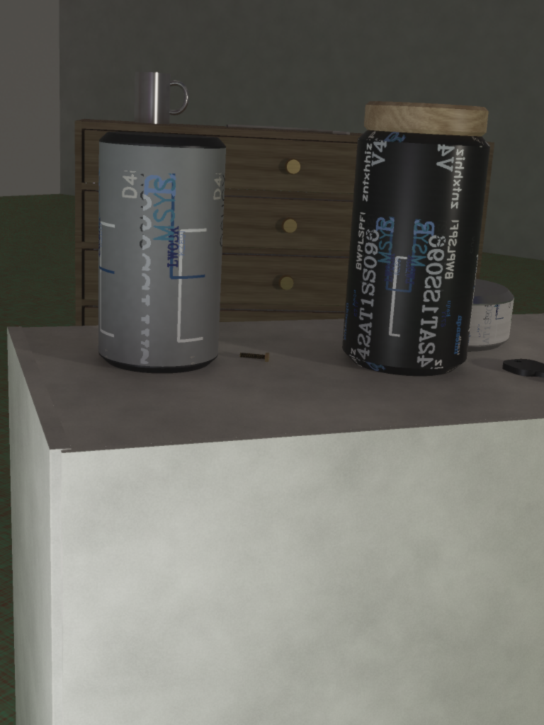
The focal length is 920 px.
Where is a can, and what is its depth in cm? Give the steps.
Pixel: (160, 250)
Endpoints: (153, 372), (163, 133)
Size in the image = √((163 − 153)² + (372 − 133)²) = 239 px
Physical size ≈ 12.2 cm
Distance from the camera = focal length × physical size / size in the image = 920 × 12.2 / 239 = 47.0 cm
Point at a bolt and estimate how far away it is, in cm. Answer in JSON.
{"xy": [256, 356], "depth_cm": 52.4}
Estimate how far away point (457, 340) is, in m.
0.509
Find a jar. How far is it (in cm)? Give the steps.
Pixel: (415, 236)
Endpoints: (406, 375), (426, 103)
Size in the image = √((426 − 406)² + (375 − 103)²) = 273 px
Physical size ≈ 14.4 cm
Distance from the camera = focal length × physical size / size in the image = 920 × 14.4 / 273 = 48.5 cm
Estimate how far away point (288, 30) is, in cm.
461.3
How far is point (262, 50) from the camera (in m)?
4.729
